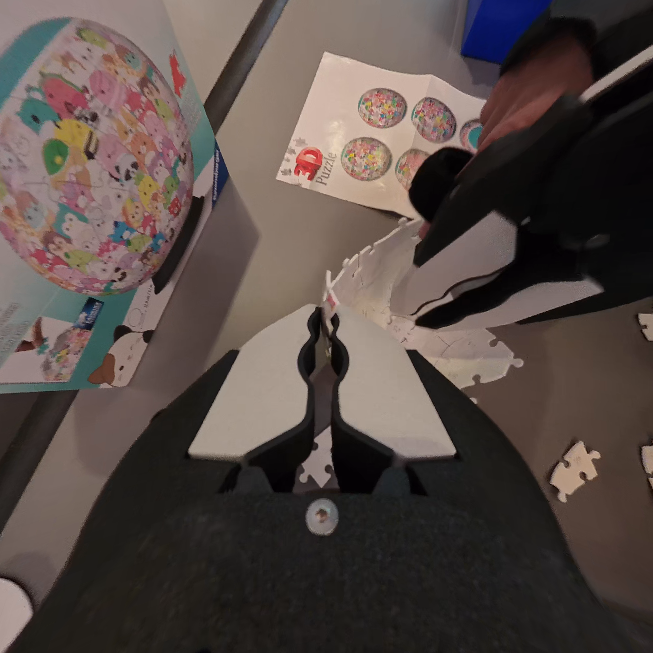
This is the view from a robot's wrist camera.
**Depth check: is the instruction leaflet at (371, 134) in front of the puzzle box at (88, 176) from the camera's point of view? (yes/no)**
no

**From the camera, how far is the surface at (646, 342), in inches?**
9.0 inches

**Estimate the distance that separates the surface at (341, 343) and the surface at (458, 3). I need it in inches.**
16.5 inches

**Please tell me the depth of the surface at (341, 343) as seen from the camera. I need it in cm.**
9.8 centimetres

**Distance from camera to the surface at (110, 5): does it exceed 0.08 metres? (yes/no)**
yes

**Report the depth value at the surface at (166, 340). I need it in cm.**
21.0 centimetres

